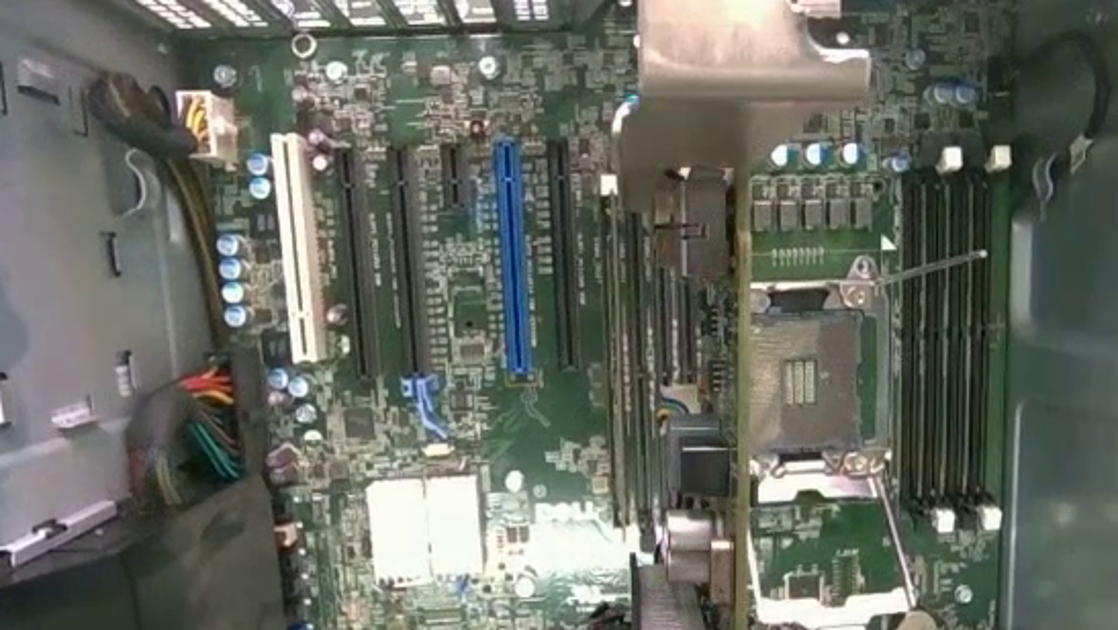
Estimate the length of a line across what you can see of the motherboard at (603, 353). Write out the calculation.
Real size: about 30.3 cm
Edge pixels: (269, 391), (1005, 309)
Size in pixels = sqrt((1005 - 269)^2 + (391 - 309)^2) = 741 px
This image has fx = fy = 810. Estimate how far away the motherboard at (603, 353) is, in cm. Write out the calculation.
Distance = focal length * real size / size in pixels = 810 * 30.3 / 741 = 33.1 cm
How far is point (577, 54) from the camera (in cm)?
31.3
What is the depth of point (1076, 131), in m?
0.29
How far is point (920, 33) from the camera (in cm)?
32.1
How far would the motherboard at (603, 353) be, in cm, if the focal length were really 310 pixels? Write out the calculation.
Distance = focal length * real size / size in pixels = 310 * 30.3 / 741 = 12.7 cm
